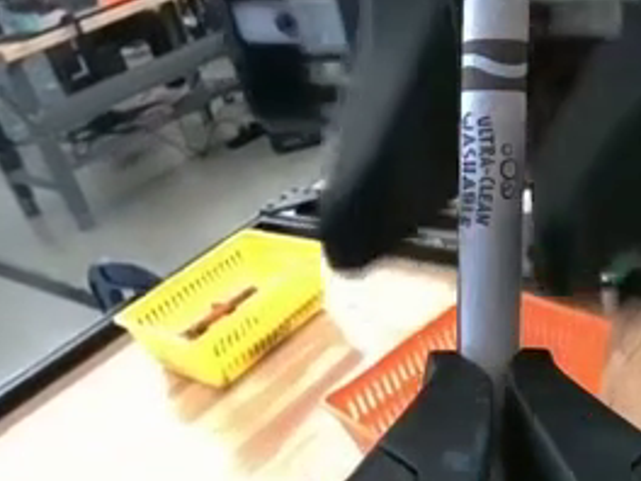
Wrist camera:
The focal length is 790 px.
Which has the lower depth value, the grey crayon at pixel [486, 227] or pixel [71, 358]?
grey crayon at pixel [486, 227]
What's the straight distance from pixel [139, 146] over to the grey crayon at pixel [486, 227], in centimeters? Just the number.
453.7
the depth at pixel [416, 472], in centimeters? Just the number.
6.8
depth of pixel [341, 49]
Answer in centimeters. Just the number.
18.8
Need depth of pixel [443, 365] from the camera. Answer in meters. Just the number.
0.096
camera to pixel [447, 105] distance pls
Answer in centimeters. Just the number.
12.7
